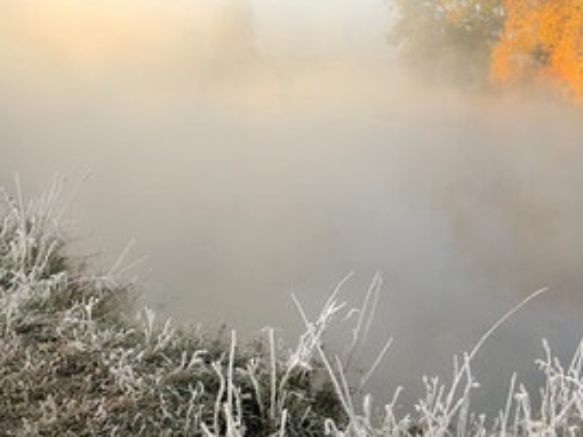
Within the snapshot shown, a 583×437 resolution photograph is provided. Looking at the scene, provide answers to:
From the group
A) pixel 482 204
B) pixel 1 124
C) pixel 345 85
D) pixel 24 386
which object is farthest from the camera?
pixel 345 85

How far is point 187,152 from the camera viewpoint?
68.3 feet

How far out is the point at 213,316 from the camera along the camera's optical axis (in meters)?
9.07

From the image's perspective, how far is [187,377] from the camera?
5.38m

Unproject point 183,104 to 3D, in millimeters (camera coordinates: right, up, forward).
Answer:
(-4058, 4226, 32633)

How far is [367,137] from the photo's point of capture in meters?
27.1

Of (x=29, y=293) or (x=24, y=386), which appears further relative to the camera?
(x=29, y=293)

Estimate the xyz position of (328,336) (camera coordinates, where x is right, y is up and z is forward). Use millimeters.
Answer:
(394, -1272, 9273)

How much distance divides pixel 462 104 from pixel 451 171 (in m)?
17.0

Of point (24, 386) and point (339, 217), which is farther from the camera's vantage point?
point (339, 217)

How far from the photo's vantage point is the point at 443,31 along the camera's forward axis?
40424 mm

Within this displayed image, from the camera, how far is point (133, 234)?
12282 mm

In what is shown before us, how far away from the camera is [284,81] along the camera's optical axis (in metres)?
46.8

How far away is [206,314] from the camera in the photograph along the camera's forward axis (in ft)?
29.9

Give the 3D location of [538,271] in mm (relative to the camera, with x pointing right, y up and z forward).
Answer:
(3600, -784, 12732)

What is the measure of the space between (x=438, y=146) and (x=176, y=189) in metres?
11.7

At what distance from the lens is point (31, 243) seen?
736cm

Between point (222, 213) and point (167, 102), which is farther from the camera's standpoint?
point (167, 102)

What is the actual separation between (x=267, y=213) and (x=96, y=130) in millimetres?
9138

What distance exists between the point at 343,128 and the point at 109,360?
79.6 ft

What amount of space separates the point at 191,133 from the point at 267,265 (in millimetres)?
13699

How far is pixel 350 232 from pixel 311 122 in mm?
16888

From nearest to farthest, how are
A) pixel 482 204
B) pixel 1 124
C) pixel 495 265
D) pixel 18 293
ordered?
pixel 18 293 → pixel 495 265 → pixel 482 204 → pixel 1 124
